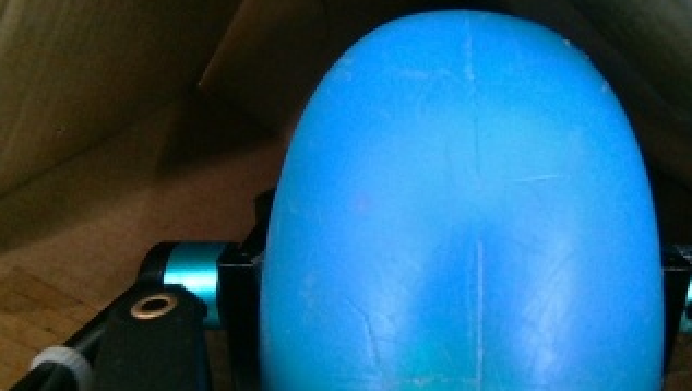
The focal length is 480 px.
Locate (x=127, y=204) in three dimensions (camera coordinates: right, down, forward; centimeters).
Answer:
(-5.7, 0.2, 13.1)

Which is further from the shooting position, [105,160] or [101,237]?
[105,160]

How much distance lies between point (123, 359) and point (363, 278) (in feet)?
0.107

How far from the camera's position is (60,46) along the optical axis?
92 mm

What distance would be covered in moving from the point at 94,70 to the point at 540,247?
10.2 centimetres

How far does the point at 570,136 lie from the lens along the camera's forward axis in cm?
6.3

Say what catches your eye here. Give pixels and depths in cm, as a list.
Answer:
- brown box walls (46, 86): 9.6 cm

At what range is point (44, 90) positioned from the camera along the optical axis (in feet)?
0.314

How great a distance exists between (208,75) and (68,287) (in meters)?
0.132

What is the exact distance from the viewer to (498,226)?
0.194ft

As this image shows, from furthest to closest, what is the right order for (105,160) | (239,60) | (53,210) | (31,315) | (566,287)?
(239,60) > (105,160) > (53,210) > (31,315) > (566,287)

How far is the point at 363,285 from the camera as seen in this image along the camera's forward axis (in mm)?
61

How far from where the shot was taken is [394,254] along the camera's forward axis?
0.061 metres

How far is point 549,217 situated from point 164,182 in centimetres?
12.2

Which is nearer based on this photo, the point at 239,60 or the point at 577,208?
the point at 577,208

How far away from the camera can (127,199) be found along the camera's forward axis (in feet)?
0.434

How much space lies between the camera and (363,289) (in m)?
0.061

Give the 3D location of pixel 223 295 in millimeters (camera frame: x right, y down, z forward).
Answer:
(-21, 17, 83)
